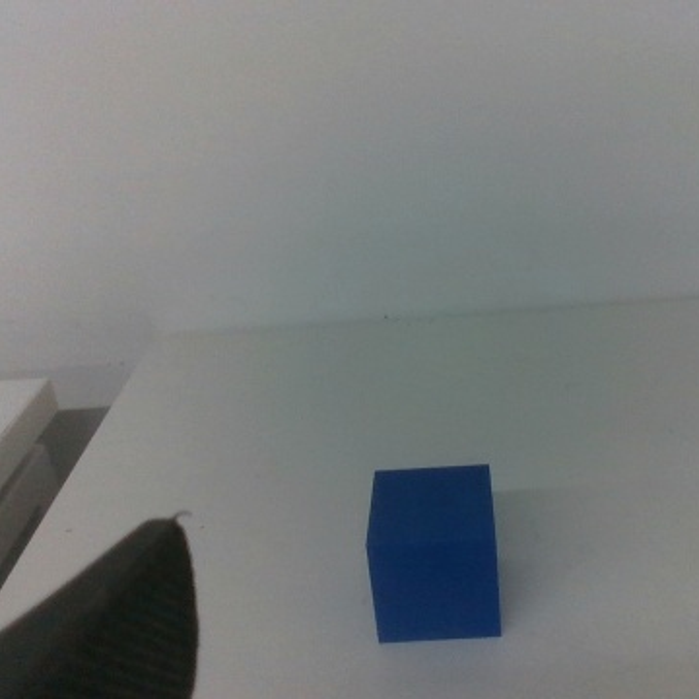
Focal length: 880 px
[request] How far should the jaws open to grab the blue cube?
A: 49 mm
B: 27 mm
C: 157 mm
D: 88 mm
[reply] A
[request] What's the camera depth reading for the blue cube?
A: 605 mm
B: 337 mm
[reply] B
